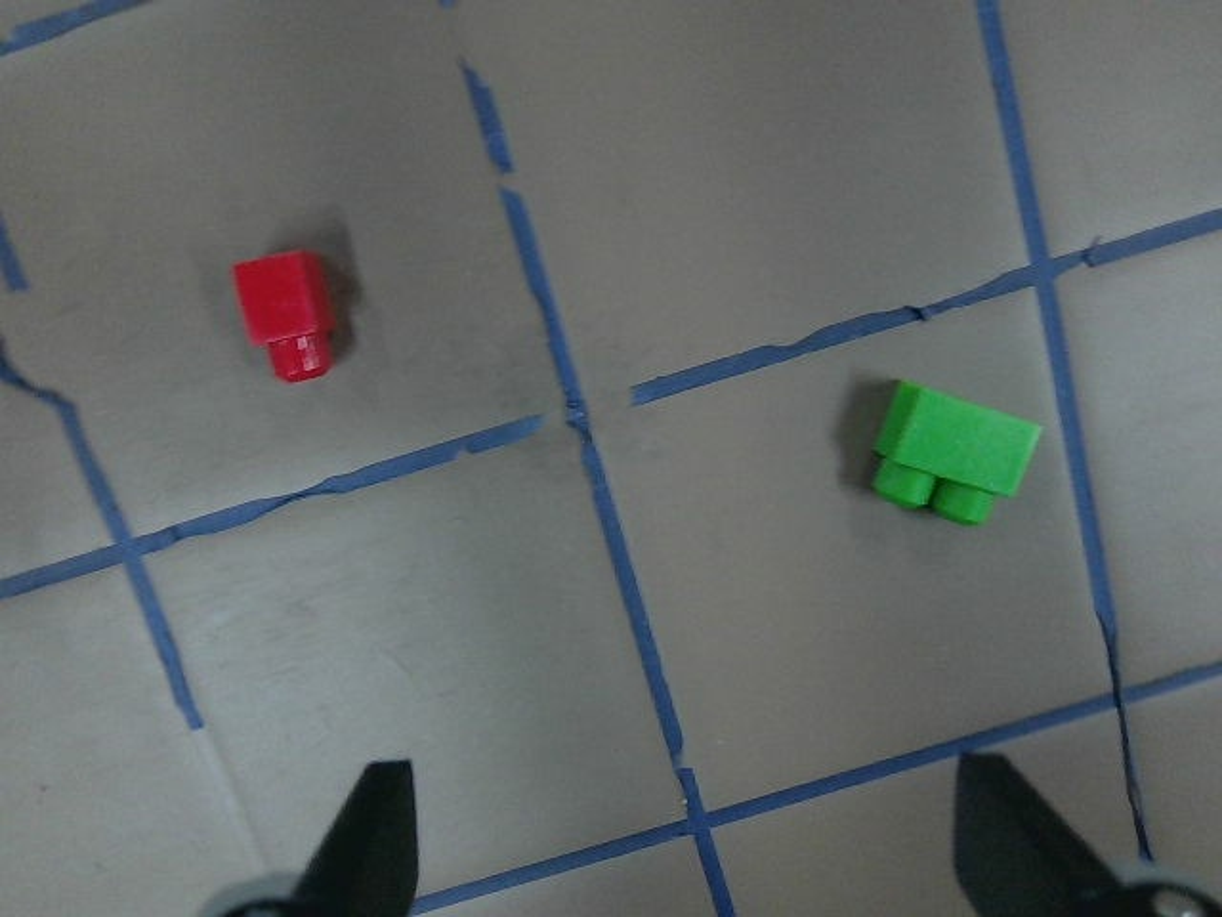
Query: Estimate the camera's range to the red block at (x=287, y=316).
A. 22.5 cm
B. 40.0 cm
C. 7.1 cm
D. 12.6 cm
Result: B
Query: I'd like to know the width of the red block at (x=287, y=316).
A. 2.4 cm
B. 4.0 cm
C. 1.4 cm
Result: B
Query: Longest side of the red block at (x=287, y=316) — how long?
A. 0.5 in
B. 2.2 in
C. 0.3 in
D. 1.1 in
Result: B
